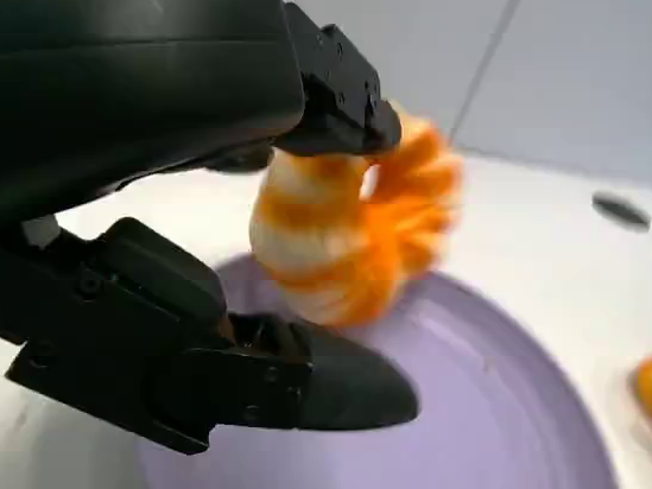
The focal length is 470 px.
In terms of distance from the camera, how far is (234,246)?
0.950 ft

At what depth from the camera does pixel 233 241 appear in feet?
0.960

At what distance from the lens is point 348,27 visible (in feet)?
1.253

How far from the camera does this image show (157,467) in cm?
16.9
